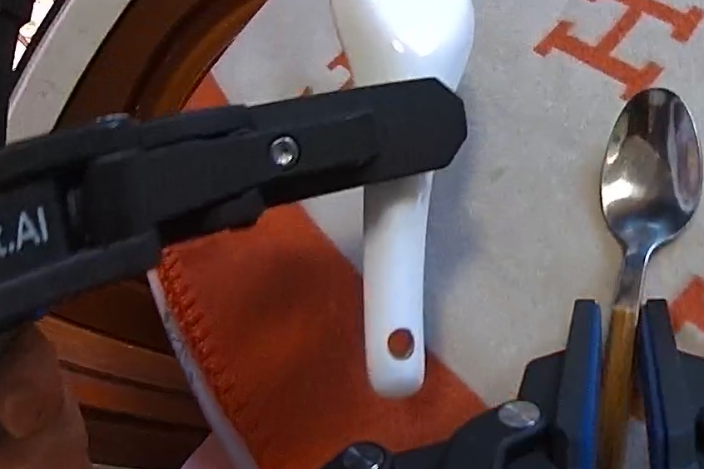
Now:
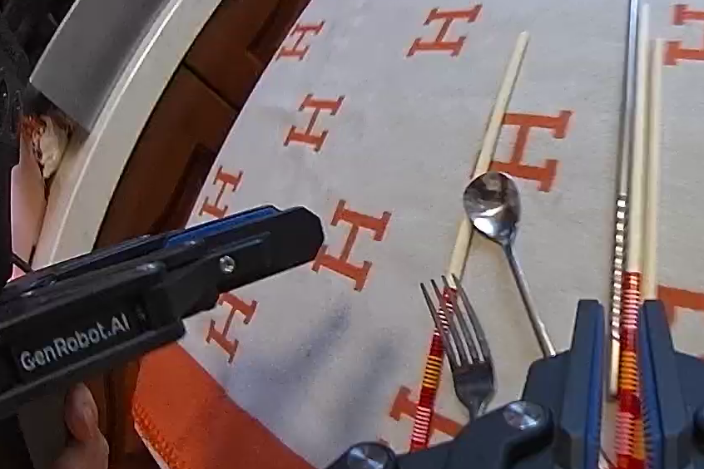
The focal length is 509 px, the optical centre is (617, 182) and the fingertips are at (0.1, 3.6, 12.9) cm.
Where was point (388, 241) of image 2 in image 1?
[699, 46]
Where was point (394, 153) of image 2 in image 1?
out of view
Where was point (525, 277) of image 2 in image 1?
out of view
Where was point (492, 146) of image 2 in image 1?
out of view
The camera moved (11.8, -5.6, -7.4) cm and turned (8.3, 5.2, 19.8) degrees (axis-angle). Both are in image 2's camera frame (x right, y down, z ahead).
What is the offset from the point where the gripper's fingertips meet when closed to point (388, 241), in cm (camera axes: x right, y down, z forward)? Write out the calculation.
Match in image 1: (699, 46)
Lens distortion: too large to triangulate
Depth ≈ 24.3 cm
Right of the camera ≈ -11.9 cm
Down from the camera ≈ 3.1 cm
From the fingertips = (right, down, depth) - fingertips = (-11.9, 3.1, 24.3) - (0.1, 3.6, 12.9) = (-12.0, -0.5, 11.4) cm
Would closing now pinch that exact spot? no
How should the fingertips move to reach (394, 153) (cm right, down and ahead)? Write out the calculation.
Match in image 1: out of view, so can't triangulate
Depth ≈ 27.1 cm
Right of the camera ≈ -12.7 cm
Down from the camera ≈ -1.6 cm
From the fingertips = (right, down, depth) - fingertips = (-12.7, -1.6, 27.1) - (0.1, 3.6, 12.9) = (-12.8, -5.2, 14.2) cm
Would closing now pinch that exact spot? no
